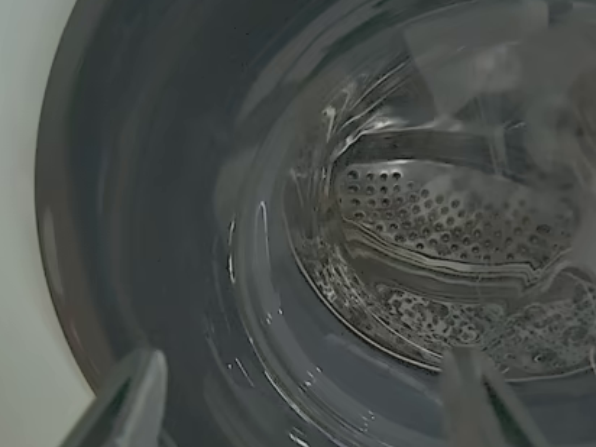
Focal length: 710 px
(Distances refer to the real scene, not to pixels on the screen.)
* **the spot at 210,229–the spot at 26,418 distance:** 20.5cm
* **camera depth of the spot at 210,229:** 39.4cm
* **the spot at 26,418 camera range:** 47.1cm
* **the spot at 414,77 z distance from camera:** 36.5cm
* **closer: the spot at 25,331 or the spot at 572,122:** the spot at 572,122
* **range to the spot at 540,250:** 40.4cm
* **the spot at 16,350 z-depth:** 44.6cm
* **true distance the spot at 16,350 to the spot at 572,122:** 35.2cm
